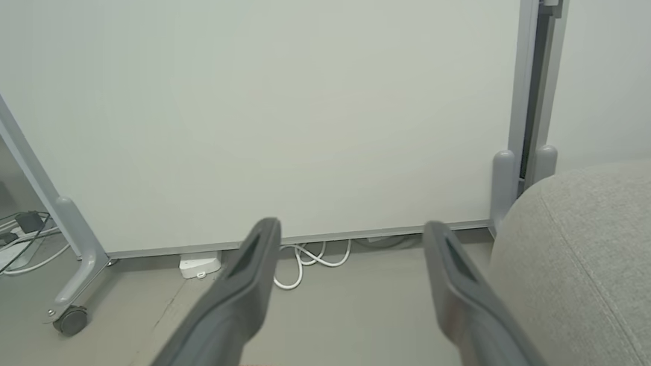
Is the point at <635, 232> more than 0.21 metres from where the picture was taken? yes
